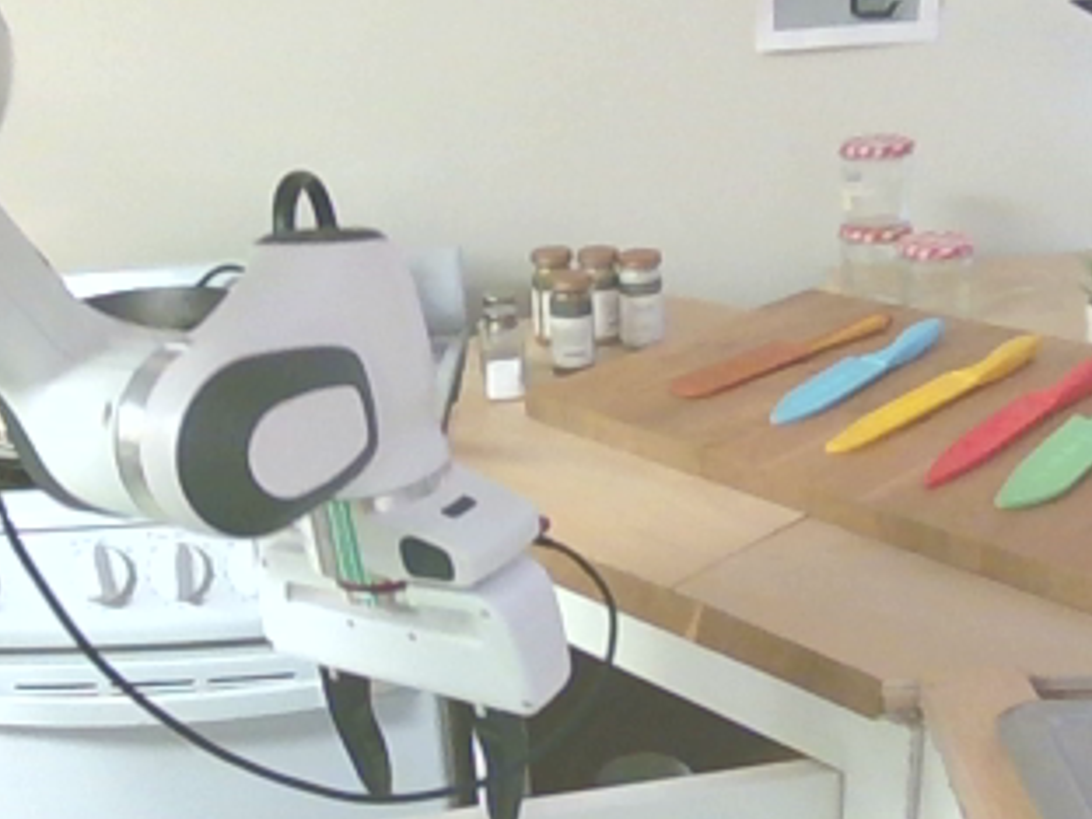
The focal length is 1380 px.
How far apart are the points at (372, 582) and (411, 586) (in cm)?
2.9
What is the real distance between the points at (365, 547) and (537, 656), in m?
0.104
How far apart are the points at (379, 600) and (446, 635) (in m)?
0.048
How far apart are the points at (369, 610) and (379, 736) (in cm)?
10.5
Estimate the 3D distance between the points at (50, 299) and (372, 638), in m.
0.250
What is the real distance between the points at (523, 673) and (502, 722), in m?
0.065
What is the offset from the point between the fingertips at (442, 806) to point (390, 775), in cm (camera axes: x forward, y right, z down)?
2.2, -3.3, -1.4
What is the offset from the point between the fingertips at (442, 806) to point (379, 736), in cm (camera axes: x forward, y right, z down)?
1.0, -3.8, -4.0
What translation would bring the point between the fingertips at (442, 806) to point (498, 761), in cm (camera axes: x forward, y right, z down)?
-5.5, 3.3, -3.8
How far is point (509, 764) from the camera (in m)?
0.772
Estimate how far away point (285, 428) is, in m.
0.620
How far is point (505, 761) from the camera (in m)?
0.768
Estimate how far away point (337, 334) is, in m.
0.658
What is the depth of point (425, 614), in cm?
73.4
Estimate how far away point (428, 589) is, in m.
0.706
